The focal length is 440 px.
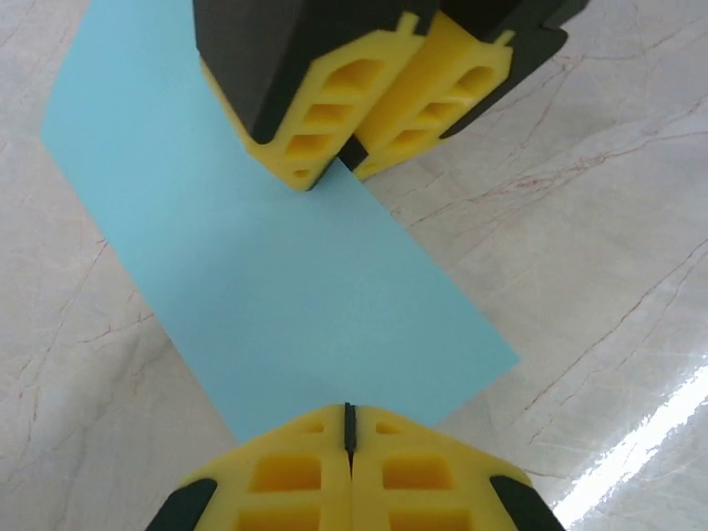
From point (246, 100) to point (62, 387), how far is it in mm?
160

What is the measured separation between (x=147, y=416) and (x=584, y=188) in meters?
0.179

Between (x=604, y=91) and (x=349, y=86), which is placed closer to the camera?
(x=349, y=86)

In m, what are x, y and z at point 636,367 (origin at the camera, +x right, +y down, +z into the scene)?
(0.088, 0.031, 0.132)

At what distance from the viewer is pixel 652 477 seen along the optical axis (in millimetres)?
126

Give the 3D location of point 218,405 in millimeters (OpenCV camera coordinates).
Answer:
(-48, 51, 160)

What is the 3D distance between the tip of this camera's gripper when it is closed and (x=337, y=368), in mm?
51

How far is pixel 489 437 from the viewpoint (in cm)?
13.8

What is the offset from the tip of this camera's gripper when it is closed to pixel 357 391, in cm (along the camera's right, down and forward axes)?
(0.2, 0.5, 4.8)

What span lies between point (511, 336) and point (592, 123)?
78 mm

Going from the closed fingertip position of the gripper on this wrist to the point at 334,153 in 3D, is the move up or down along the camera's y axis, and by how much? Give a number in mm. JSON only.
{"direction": "up", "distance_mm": 63}

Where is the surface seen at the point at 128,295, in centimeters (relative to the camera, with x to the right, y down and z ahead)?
(-9.0, 1.2, 17.8)

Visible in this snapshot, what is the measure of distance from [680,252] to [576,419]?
2.41 inches

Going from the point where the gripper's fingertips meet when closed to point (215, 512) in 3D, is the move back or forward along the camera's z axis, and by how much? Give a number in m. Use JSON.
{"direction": "back", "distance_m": 0.037}

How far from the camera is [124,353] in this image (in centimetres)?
17.4

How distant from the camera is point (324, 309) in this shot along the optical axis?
0.145 m

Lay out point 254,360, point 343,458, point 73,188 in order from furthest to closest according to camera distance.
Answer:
point 73,188
point 254,360
point 343,458

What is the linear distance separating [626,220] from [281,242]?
0.373 ft

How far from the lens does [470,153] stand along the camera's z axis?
15.4cm

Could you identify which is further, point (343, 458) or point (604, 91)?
point (604, 91)

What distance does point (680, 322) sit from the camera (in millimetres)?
131

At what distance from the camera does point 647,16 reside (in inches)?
5.80

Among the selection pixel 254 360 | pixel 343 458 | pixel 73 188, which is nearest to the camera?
pixel 343 458

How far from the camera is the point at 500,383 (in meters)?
0.140

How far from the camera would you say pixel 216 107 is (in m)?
0.162

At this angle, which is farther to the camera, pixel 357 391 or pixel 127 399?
pixel 127 399
